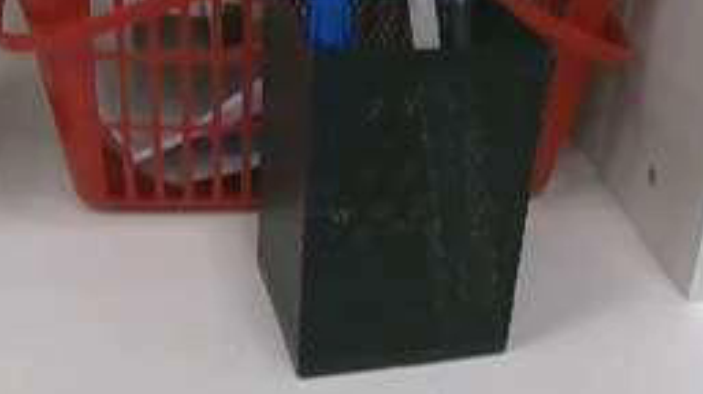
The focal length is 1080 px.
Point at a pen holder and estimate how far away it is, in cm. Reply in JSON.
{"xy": [400, 149], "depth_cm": 31.0}
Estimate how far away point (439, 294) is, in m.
0.339
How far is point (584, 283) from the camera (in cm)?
40.3
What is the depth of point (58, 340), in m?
0.347
